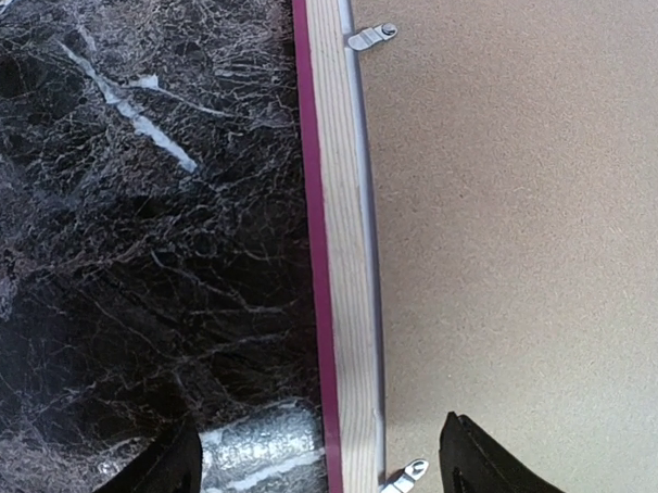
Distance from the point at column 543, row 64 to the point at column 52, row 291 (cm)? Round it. 25
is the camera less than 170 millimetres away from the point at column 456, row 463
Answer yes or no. yes
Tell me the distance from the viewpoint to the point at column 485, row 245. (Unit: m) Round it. 0.15
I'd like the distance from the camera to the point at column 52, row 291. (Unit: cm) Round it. 11
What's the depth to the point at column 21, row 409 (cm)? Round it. 10
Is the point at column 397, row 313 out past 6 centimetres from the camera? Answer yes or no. yes
